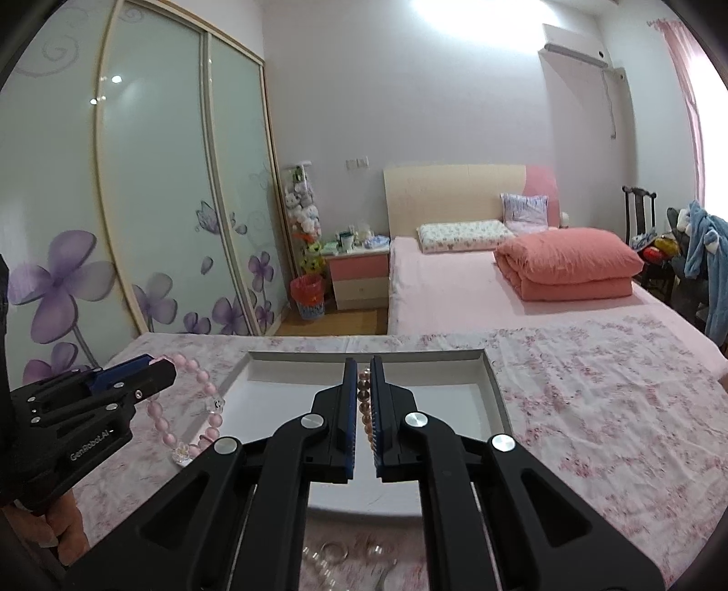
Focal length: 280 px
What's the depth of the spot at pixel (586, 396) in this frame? I'd say 24.2 cm.
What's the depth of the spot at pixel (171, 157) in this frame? I'd say 100.8 cm.
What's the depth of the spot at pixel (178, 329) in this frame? I'd say 109.3 cm.
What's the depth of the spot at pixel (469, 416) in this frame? I'd say 26.8 cm.
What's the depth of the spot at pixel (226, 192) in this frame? I'd say 148.2 cm.
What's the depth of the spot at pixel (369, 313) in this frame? I'd say 210.6 cm.
